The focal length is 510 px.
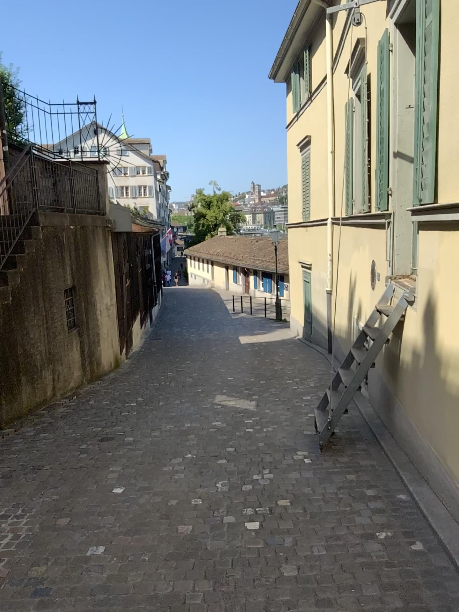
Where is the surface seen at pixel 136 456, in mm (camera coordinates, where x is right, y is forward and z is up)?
(-849, 4598, -1374)

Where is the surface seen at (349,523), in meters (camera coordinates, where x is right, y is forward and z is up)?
(0.72, 3.08, -1.33)

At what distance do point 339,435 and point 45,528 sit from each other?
2691 millimetres

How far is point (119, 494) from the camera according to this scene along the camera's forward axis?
3760mm

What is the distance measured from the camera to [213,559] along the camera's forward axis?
9.09ft

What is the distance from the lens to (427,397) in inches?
139

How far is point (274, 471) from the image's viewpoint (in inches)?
159

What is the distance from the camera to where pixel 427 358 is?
3516mm

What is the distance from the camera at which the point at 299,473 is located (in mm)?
3969

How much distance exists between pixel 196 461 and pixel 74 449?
1.36 metres

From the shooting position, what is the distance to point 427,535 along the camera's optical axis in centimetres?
289

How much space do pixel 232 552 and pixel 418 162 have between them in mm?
2775

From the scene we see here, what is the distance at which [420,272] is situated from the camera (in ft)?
12.3

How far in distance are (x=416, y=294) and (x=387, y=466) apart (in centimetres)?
136

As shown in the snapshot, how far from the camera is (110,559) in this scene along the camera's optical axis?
2832 millimetres

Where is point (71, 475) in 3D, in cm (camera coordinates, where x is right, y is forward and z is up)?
(-132, 425, -143)
